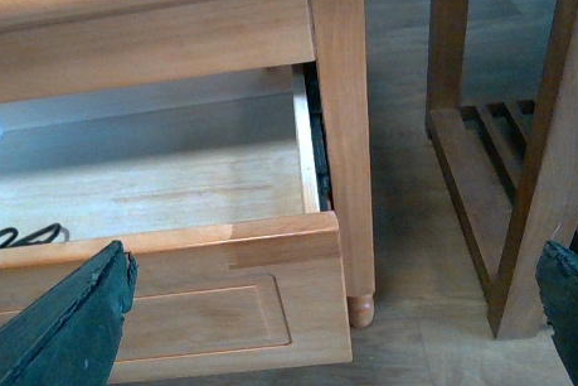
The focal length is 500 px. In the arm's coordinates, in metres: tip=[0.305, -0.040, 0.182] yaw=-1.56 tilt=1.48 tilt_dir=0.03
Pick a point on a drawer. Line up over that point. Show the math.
Drawer: pixel (193, 172)
Going straight down, the gripper lands: below the image
Offset right in the image ~ -0.125 m
Offset up in the image ~ 0.291 m
Image right, in the arm's axes = (cos(yaw), sin(yaw)) = (cos(-1.56), sin(-1.56)) = (0.011, -1.000)
Image up, in the arm's axes = (-sin(yaw), cos(yaw)) = (1.000, 0.011)
Move = offset right * image right + offset up * image up = -0.125 * (0.011, -1.000) + 0.291 * (1.000, 0.011) = (0.290, 0.128) m
Goal = tip + move = (0.305, -0.040) + (0.290, 0.128) = (0.595, 0.088) m
Distance to move = sqrt(0.290**2 + 0.128**2) = 0.317 m
Already lined up (within 0.02 m)? 0.317 >= 0.02, so no
